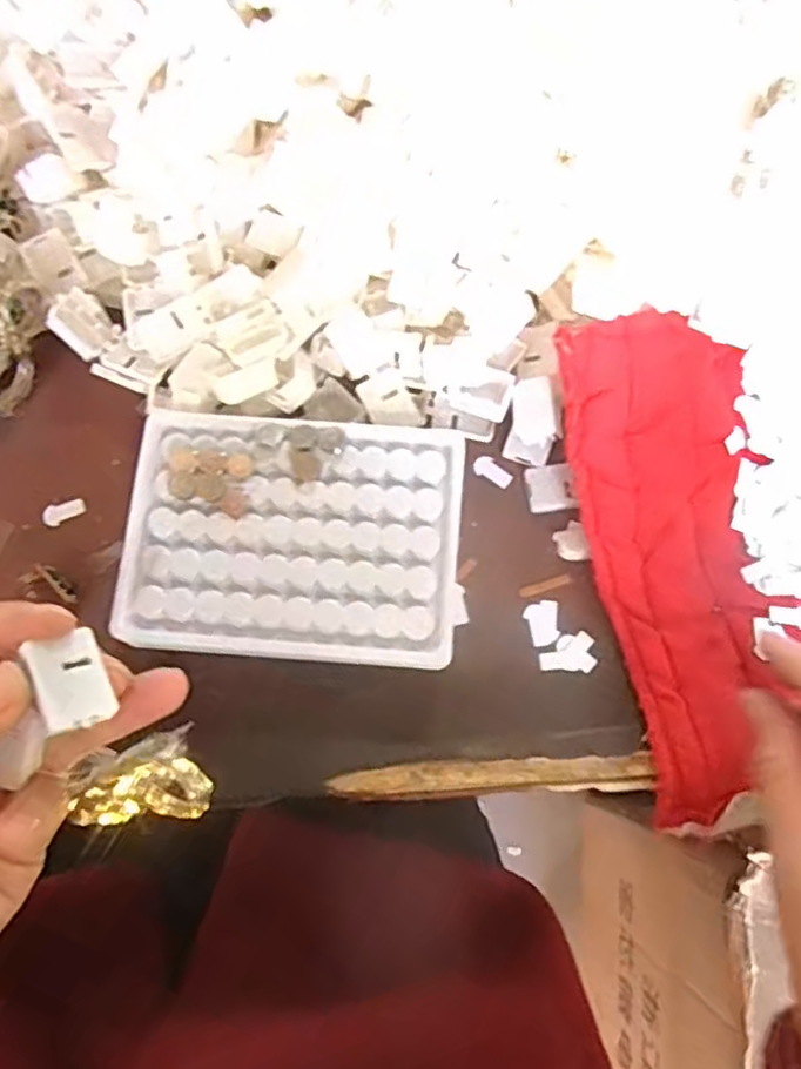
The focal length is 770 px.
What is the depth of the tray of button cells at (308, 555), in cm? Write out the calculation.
Edges: (126, 528), (458, 553)
Actual span ≈ 13.6 cm
Span in pixels = √((458 − 126)² + (553 − 528)²) = 333 px
Distance = focal length × actual span ÷ span in pixels = 770 × 13.6 ÷ 333 = 31.4 cm
